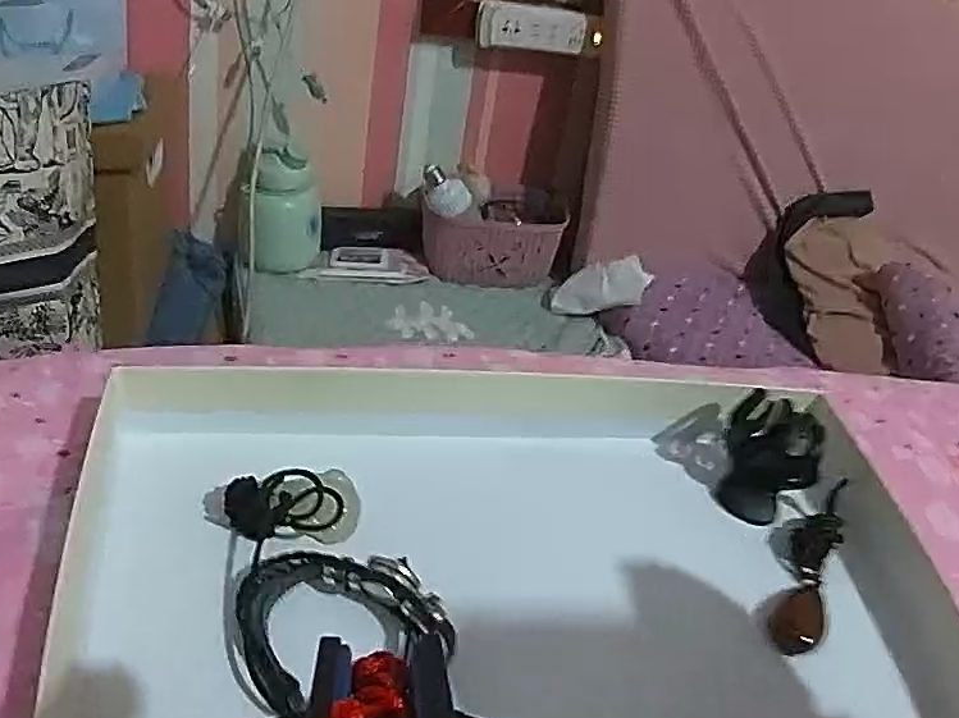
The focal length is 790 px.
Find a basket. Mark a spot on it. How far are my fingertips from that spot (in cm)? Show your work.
Where the fingertips would meet: at (375, 674), depth ≈ 13.1 cm
Basket: at (474, 250), depth ≈ 102.9 cm
Forward = object depth - fingertip depth = 102.9 - 13.1 = 89.8 cm
Right of the fingertips ≈ 13.1 cm
Down from the fingertips ≈ -32.7 cm
Total distance = √(forward² + right² + down²) = √(89.8² + 13.1² + (-32.7)²) = 96.5 cm
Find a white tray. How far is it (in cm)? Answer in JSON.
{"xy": [594, 579], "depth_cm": 28.9}
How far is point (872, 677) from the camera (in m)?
0.263
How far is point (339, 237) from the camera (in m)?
1.077
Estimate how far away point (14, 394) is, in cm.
32.1
